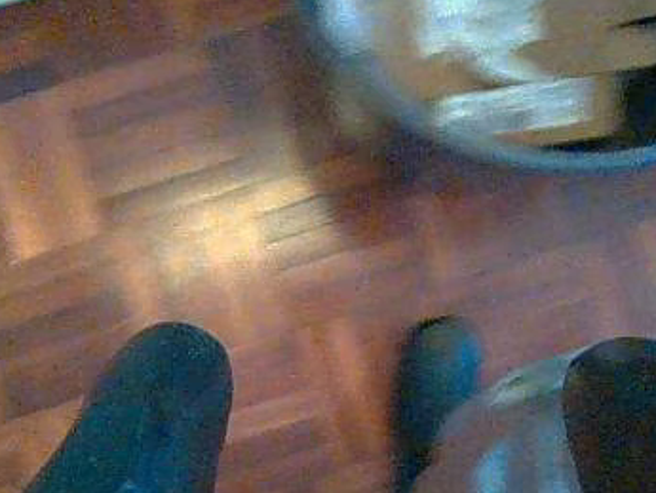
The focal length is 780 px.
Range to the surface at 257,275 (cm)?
Somewhere near 60.9 cm.
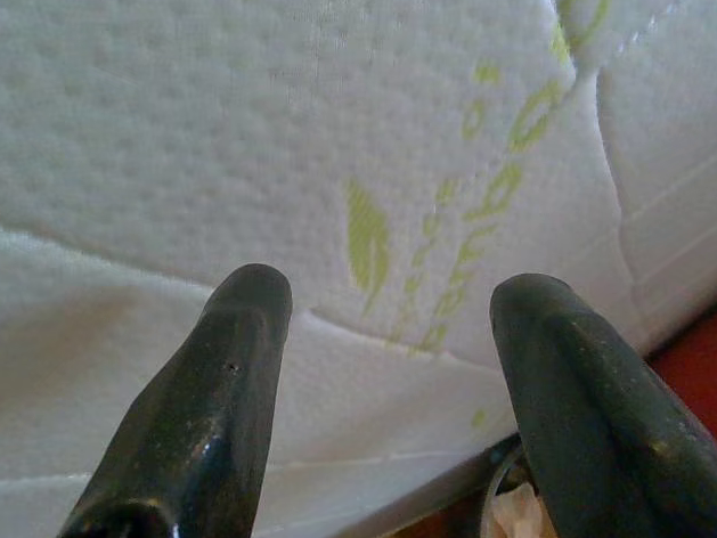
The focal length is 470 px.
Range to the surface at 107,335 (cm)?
Somewhere near 12.5 cm.
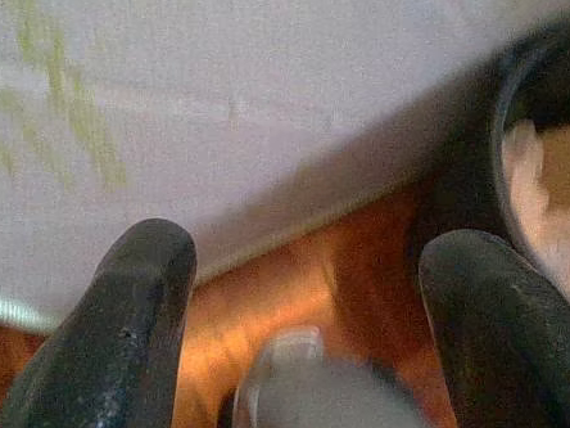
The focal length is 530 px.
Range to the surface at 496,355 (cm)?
Somewhere near 7.2 cm.
